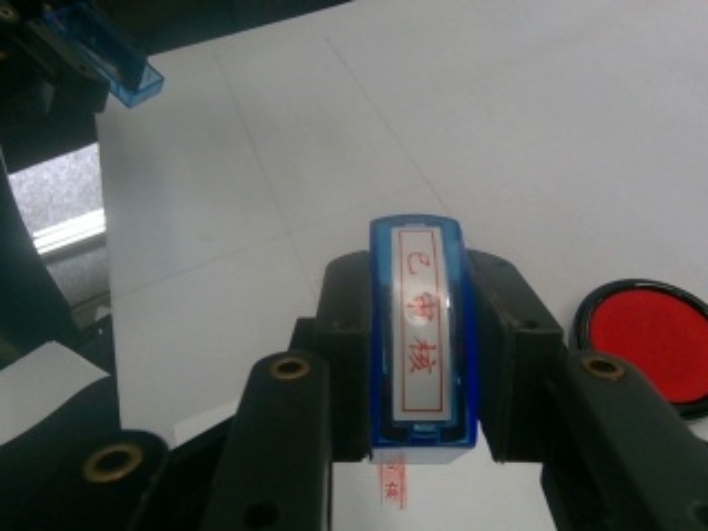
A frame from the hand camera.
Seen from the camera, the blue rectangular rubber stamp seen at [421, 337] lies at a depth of 3.3 in.
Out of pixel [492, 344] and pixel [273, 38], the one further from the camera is pixel [273, 38].
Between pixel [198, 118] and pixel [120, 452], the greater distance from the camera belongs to pixel [198, 118].
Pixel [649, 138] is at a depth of 11.8 in.
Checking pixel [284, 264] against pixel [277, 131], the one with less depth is pixel [284, 264].
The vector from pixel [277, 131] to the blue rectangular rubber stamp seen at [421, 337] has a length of 11.5 in.
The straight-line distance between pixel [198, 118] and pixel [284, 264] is 6.4 in.
